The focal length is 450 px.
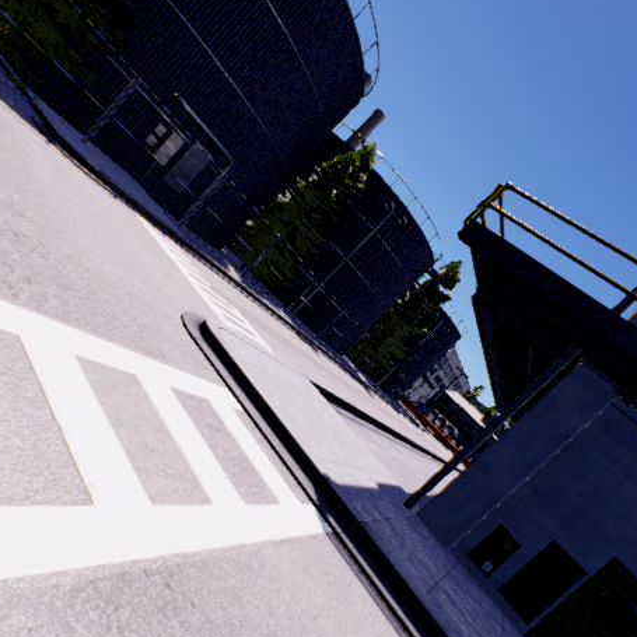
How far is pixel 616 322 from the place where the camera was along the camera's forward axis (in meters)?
7.24

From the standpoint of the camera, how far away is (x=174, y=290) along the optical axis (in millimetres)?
10210

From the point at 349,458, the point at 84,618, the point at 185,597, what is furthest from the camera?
the point at 349,458

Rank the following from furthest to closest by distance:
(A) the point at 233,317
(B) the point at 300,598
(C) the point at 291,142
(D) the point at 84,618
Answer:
(C) the point at 291,142 → (A) the point at 233,317 → (B) the point at 300,598 → (D) the point at 84,618

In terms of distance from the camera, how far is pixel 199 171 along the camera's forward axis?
21.4 meters

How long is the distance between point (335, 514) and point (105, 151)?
18587 millimetres

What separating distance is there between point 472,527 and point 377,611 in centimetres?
517

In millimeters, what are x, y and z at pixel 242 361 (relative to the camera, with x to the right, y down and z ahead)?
(-1461, 869, 8573)

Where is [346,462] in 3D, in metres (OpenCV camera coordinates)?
(0.55, 2.86, 8.58)

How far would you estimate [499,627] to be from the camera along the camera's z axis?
7547 millimetres

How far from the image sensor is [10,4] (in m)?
13.7

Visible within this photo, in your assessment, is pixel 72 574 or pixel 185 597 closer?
pixel 72 574

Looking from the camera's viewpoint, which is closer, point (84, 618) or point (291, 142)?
point (84, 618)

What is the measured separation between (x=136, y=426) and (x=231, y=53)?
19.8 m

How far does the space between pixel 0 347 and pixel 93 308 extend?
2186 millimetres

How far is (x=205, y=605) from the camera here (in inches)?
117

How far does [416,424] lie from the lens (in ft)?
180

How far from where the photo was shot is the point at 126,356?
5.36 metres

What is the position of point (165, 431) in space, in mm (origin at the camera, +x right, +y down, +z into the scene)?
(-1604, 1204, 4586)

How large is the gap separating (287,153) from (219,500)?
23351 millimetres

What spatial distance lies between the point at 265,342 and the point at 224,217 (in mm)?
12597

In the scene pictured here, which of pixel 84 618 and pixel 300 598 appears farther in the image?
pixel 300 598

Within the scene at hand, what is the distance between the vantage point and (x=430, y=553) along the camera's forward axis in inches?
314
